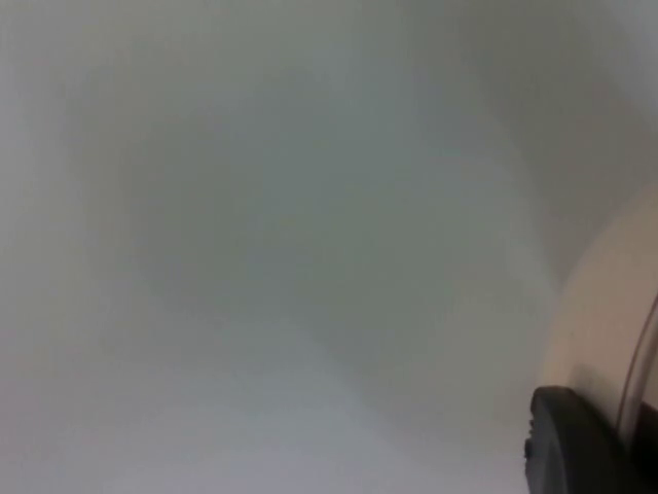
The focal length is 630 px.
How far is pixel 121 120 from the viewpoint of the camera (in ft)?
0.76

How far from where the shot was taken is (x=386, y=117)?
230 millimetres

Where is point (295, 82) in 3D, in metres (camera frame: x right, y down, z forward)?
(-0.014, -0.064, 0.229)

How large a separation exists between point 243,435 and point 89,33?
0.516 ft

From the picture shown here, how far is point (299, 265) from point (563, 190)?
10.0 cm

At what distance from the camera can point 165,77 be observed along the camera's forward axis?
23.0 cm

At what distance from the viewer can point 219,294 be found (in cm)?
23.4

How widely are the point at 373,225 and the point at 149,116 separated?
0.09m

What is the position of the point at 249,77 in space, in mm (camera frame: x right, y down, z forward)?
(-30, -65, 229)

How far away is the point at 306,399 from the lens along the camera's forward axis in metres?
0.24

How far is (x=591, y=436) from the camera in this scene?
0.315 feet

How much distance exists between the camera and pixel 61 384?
237 millimetres

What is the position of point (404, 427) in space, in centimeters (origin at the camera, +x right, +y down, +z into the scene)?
(2.7, 6.3, 23.6)

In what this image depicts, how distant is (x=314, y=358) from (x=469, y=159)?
0.09 metres

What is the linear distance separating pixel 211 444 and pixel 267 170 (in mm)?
104

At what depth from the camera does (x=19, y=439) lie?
239 millimetres

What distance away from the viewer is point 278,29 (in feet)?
0.75

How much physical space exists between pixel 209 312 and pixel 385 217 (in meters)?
0.07
